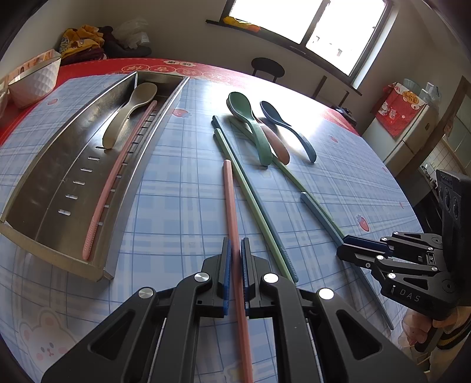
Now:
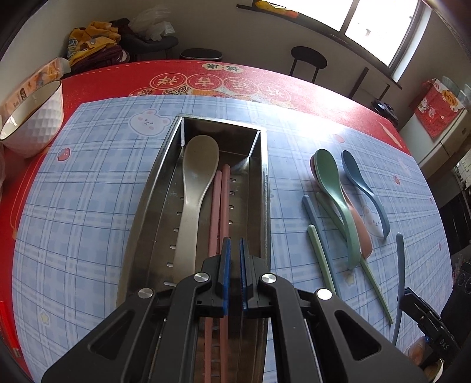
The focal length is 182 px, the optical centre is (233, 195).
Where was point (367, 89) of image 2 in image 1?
[327, 97]
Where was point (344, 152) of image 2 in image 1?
[263, 102]
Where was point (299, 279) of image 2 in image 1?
[203, 157]
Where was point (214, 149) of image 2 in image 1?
[153, 89]
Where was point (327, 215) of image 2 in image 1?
[239, 131]
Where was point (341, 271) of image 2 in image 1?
[253, 164]
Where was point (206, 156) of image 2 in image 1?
[147, 91]
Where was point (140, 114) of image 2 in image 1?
[111, 82]
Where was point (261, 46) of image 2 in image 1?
[224, 58]
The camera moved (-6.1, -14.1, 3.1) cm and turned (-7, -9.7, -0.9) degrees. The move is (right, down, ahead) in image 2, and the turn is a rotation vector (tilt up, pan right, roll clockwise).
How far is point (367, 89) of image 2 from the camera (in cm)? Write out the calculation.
Same point in image 1: (327, 97)
Lens distortion: too large to triangulate
Depth ≈ 101.1 cm
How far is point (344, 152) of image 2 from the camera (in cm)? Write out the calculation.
Same point in image 1: (263, 102)
Lens distortion: too large to triangulate
Depth ≈ 23.1 cm
